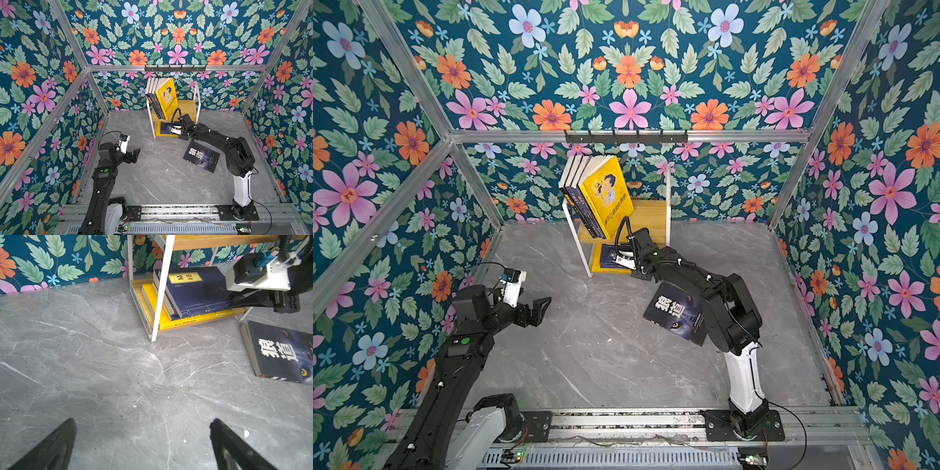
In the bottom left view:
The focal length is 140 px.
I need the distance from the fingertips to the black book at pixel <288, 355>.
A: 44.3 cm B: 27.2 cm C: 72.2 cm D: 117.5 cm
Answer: A
